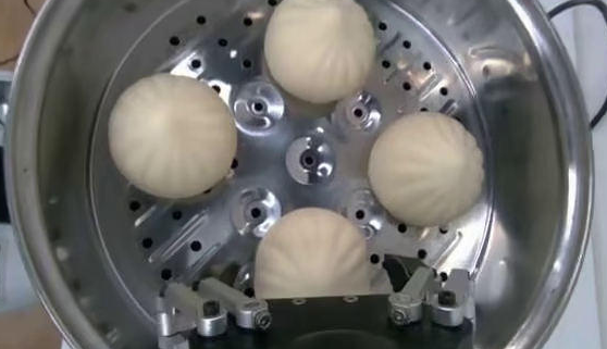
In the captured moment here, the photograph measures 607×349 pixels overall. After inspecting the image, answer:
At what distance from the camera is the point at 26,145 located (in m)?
0.160

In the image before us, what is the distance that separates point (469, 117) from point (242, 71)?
0.170 meters

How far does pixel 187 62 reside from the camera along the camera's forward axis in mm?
250

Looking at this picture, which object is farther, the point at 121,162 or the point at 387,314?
the point at 121,162

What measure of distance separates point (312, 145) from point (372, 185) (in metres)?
0.050

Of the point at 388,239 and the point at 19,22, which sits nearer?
the point at 388,239

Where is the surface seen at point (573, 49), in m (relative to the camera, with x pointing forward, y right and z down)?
(0.481, 0.356, -0.164)

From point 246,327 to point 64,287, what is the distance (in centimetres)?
8.2

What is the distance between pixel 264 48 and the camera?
237 millimetres

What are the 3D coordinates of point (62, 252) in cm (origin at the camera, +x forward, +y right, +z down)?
(16.4, -11.4, 3.7)

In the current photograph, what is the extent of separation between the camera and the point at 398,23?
283 millimetres

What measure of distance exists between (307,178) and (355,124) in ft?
0.177

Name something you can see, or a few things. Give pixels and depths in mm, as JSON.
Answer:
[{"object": "steamer", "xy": [41, 171], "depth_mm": 166}]

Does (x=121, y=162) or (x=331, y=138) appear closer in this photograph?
(x=121, y=162)

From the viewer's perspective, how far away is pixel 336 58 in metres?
0.219

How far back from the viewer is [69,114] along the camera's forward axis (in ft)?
0.644

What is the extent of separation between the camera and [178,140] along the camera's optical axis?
0.195 metres

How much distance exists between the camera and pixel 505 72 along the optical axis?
0.239 meters
